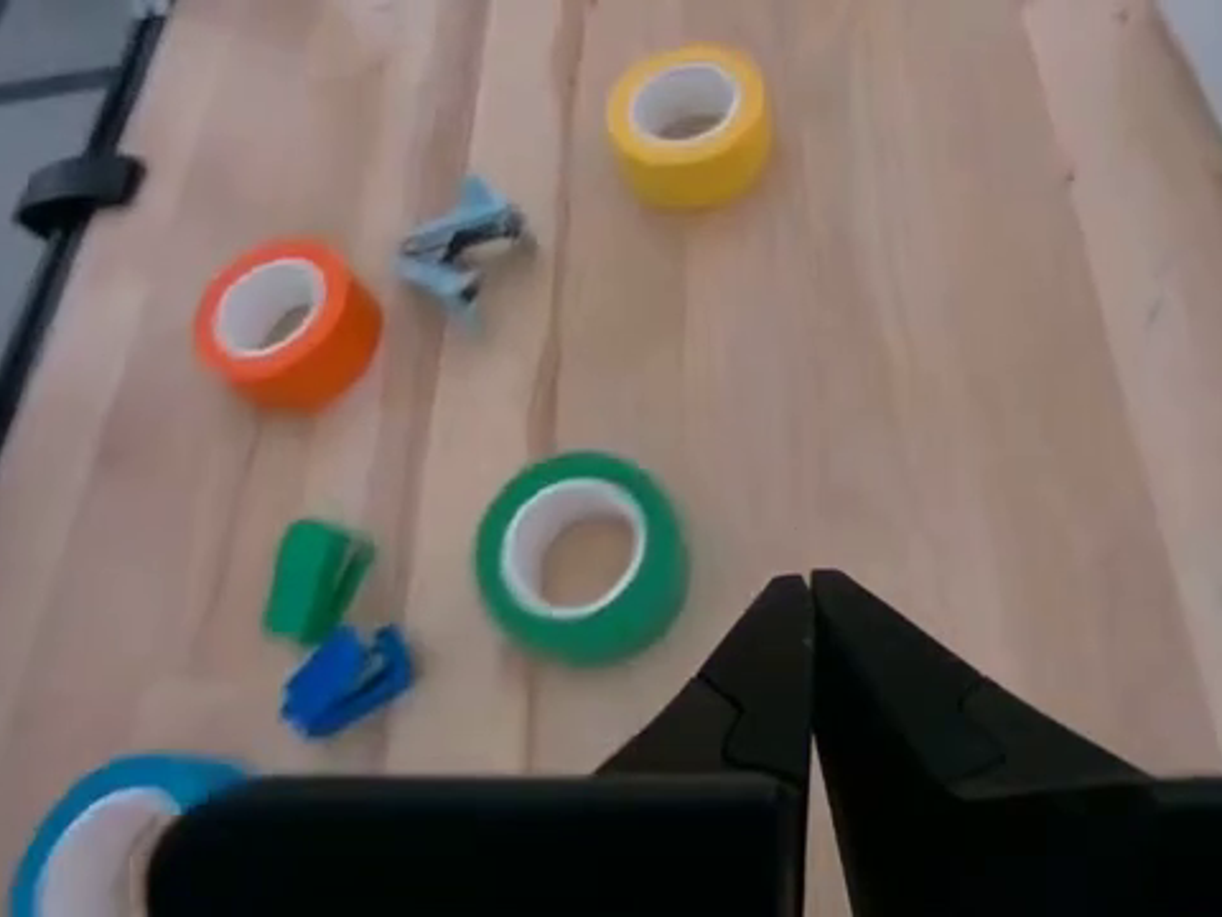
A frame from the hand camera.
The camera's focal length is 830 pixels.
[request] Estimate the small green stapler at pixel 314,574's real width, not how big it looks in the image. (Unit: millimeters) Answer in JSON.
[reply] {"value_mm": 26}
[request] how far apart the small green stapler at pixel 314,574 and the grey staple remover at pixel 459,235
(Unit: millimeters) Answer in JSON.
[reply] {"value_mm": 132}
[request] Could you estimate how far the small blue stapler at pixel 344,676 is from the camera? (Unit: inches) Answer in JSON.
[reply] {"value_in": 9.5}
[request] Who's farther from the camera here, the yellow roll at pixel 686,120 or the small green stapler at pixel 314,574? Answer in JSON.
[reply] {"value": "yellow roll"}
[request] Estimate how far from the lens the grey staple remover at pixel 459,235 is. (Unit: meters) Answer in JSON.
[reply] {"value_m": 0.305}
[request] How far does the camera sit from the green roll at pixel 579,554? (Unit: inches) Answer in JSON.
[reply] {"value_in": 10.4}
